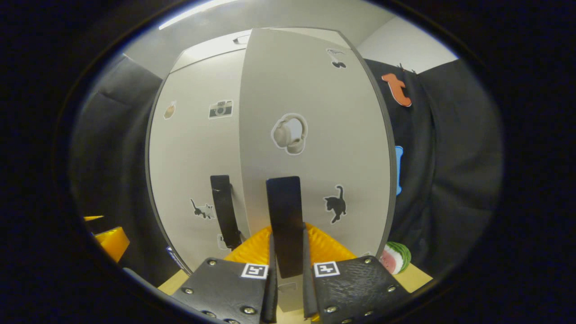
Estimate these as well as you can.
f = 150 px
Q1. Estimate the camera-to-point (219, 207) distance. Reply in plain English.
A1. Around 15.7 centimetres.

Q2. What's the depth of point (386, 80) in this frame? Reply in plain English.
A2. Around 47.4 centimetres.

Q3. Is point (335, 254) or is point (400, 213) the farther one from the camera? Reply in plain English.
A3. The farther one is point (400, 213).

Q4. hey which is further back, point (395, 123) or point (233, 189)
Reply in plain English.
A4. Point (395, 123) is farther.

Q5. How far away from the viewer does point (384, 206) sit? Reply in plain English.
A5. Somewhere near 18.2 centimetres.

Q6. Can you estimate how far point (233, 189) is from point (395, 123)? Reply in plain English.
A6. Best guess: 69.1 centimetres.

